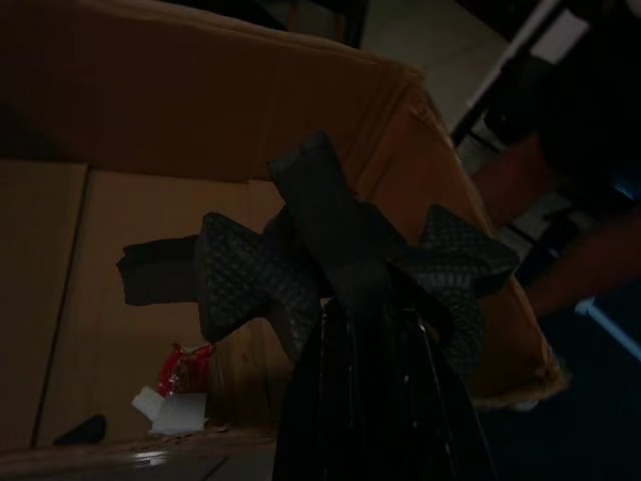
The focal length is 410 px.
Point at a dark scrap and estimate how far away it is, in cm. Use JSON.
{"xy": [151, 273], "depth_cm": 13.9}
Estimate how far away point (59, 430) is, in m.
0.26
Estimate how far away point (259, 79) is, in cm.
35.6
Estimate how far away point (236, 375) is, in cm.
29.9
